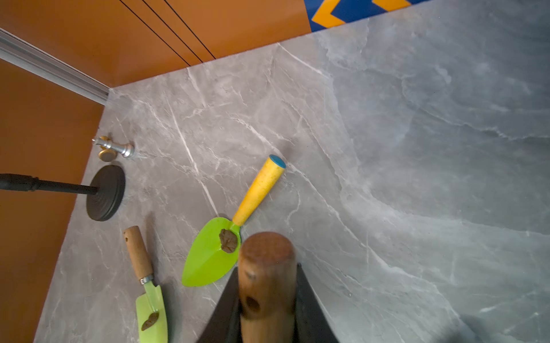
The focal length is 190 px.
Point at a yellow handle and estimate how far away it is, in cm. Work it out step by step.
Position in the image: (273, 167)
Opposite edges: (235, 224), (280, 158)
Size in the image = √((280 − 235)² + (224 − 158)²) = 80 px
Real size ≈ 10.3 cm
Distance = focal length × real size / size in the image = 190 × 10.3 / 80 = 24.5 cm
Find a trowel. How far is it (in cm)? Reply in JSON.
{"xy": [149, 303], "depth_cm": 30.3}
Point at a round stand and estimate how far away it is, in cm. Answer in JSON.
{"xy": [109, 180], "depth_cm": 40.8}
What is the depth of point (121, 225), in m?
0.385
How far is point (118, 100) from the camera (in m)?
0.505
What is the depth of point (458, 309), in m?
0.166
